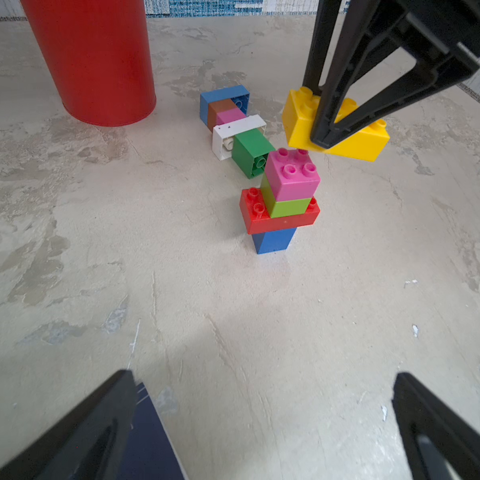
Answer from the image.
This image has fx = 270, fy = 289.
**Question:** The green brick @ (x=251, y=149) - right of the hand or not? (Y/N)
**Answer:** N

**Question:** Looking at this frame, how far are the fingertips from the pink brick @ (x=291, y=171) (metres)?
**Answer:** about 0.127 metres

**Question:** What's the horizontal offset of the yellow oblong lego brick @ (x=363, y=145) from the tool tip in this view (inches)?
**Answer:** right 2.4 inches

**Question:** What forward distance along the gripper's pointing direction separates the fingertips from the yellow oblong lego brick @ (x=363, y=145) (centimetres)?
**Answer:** about 11.4 centimetres

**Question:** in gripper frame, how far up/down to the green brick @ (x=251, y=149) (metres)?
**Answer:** up 0.032 metres

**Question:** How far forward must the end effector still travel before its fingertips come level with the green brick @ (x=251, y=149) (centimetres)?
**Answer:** about 23.4 centimetres

